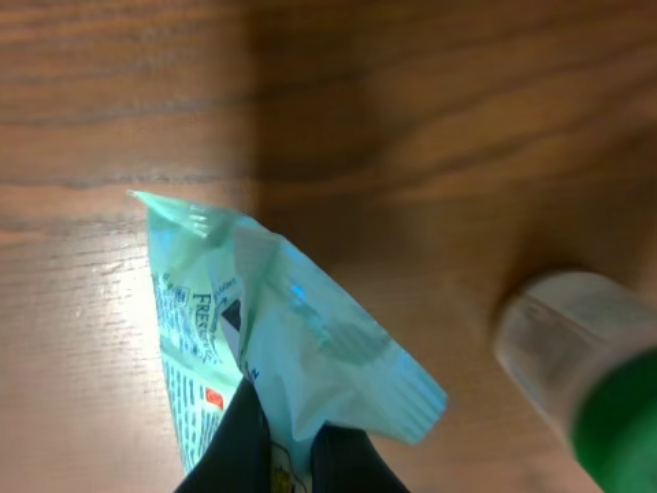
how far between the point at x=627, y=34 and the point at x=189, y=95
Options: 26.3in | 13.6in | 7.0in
7.0in
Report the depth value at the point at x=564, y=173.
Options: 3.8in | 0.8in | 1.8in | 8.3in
8.3in
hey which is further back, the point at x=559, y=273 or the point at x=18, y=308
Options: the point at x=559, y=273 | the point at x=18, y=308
the point at x=559, y=273
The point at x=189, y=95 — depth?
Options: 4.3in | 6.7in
6.7in
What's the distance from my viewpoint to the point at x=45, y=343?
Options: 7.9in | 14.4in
7.9in
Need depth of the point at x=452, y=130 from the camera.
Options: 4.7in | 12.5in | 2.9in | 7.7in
7.7in
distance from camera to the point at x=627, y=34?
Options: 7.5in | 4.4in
7.5in
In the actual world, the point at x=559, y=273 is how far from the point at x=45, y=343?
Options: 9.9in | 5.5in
9.9in
